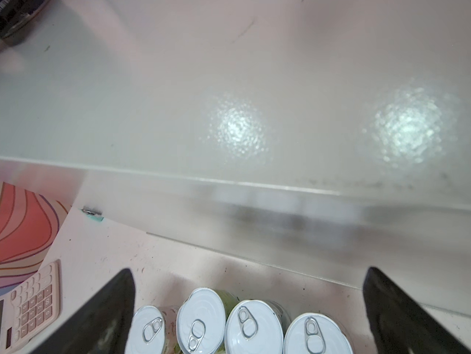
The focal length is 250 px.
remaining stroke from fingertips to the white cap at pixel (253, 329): 4.3 inches
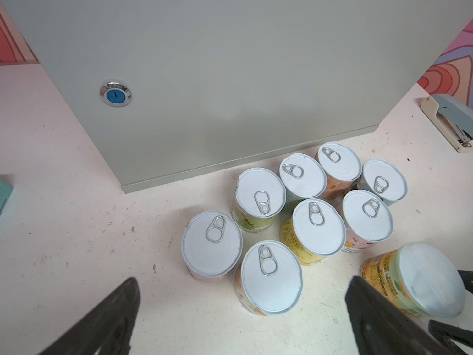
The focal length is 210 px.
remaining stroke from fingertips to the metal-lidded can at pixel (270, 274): 4.3 inches
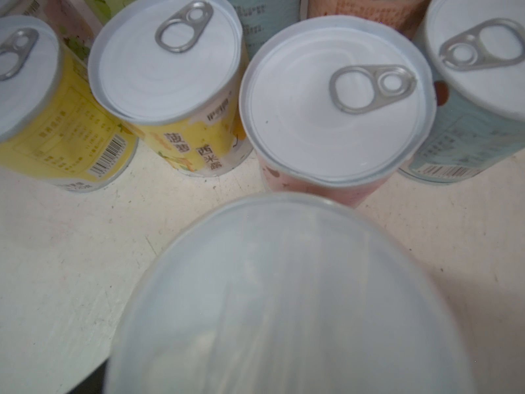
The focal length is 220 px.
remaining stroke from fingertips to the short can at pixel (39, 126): 2.0 inches
